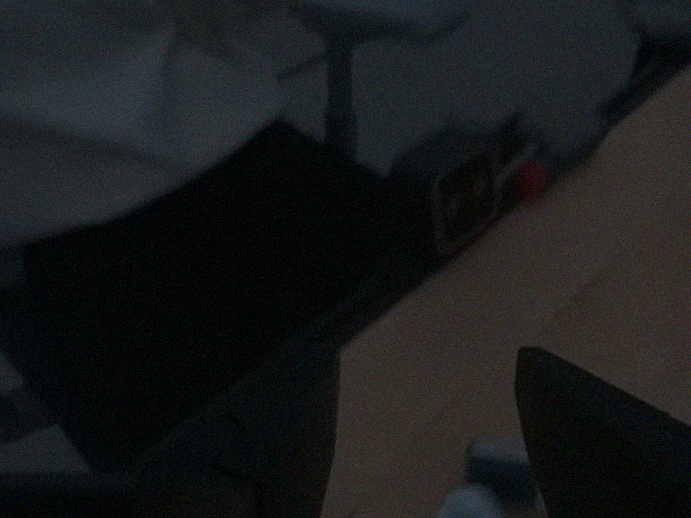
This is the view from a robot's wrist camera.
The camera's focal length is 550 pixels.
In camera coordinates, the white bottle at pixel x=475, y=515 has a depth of 5.5 inches.
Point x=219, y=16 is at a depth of 25.3 inches.
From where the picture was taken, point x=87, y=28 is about 22.1 inches away.
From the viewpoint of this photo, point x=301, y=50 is 88.3 inches away.
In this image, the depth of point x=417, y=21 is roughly 24.8 inches.
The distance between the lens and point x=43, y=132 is 22.8 inches.
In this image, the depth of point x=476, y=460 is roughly 6.8 inches.
